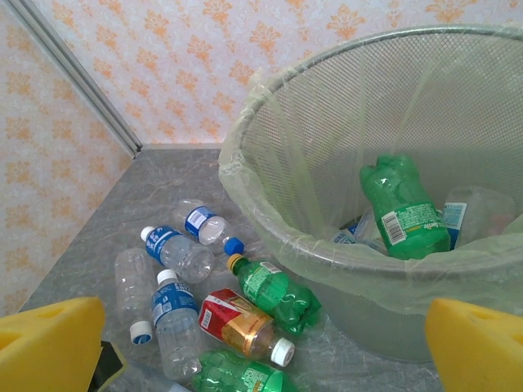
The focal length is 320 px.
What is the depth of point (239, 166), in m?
0.250
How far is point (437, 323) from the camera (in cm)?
8.8
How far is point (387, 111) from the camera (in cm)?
36.8
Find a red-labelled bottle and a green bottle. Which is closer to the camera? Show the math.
Red-labelled bottle: pixel (240, 323), depth ≈ 40.7 cm
Green bottle: pixel (404, 208), depth ≈ 31.6 cm
Depths: 31.6 < 40.7
Closer: green bottle
